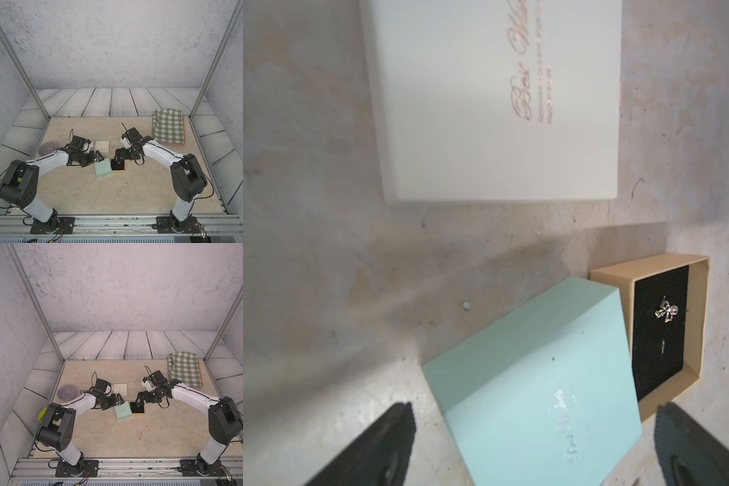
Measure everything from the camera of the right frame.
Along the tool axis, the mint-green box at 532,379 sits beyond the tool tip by 1.3 centimeters.
